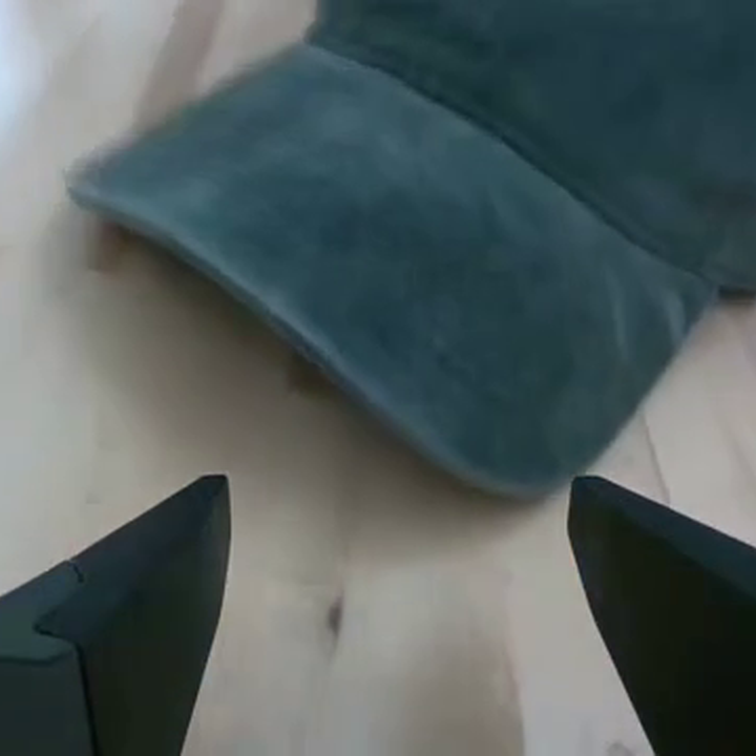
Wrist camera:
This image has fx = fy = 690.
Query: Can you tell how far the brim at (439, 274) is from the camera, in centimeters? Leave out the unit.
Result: 13.2
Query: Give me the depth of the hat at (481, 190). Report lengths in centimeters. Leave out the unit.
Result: 14.5
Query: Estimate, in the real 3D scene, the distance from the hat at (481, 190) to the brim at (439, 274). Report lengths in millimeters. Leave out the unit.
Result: 26
